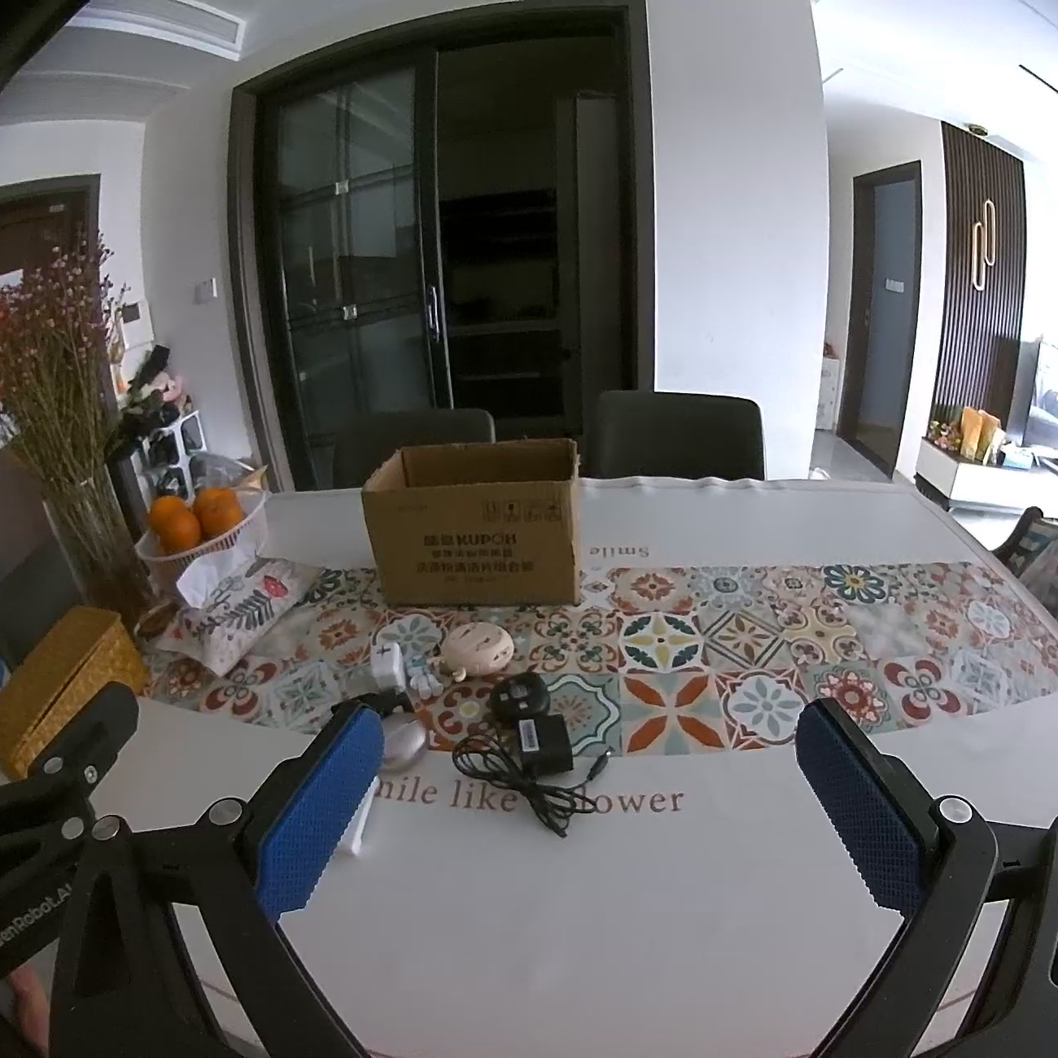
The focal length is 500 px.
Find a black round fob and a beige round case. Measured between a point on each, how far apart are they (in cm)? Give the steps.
Black round fob: pixel (518, 695), depth ≈ 42.4 cm
Beige round case: pixel (476, 646), depth ≈ 46.5 cm
Gap in the image plane ≈ 5.8 cm
Depth gap = 46.5 − 42.4 = 4.1 cm
Straight-line distance = √(gap in the image plane² + depth gap²) = √(5.8² + 4.1²) = 7.1 cm
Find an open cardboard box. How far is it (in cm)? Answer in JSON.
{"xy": [476, 534], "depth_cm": 52.3}
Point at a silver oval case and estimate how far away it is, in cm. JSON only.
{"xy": [404, 745], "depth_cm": 37.3}
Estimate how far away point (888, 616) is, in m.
0.534
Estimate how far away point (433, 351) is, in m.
1.637
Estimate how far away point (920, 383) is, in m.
2.369
